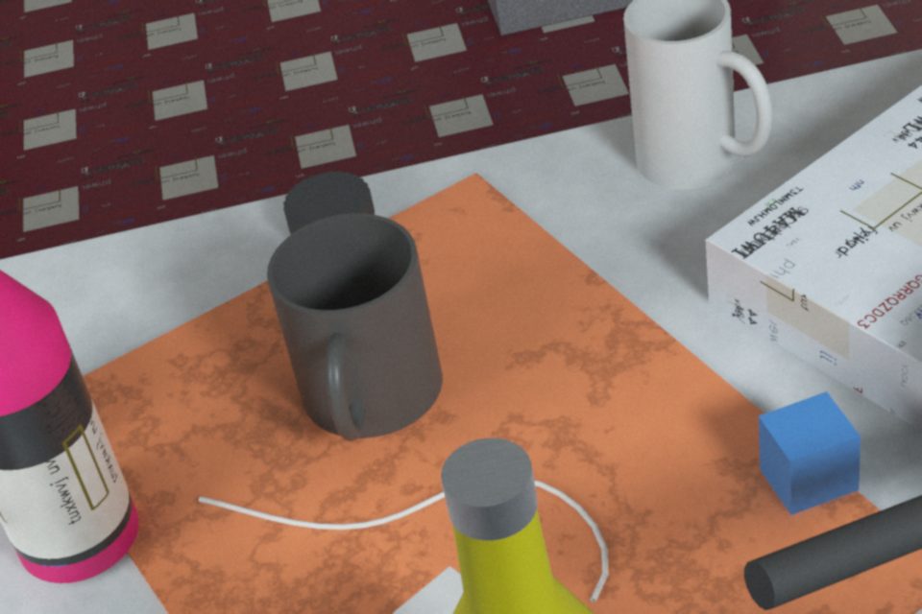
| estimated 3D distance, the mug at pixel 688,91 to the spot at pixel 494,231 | 15.5 centimetres |
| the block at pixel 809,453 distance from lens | 88.5 centimetres |
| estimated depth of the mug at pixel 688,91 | 107.5 centimetres |
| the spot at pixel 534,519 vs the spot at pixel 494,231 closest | The spot at pixel 534,519 |
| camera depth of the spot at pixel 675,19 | 111.3 centimetres |
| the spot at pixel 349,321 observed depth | 93.4 centimetres |
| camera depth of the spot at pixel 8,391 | 84.8 centimetres |
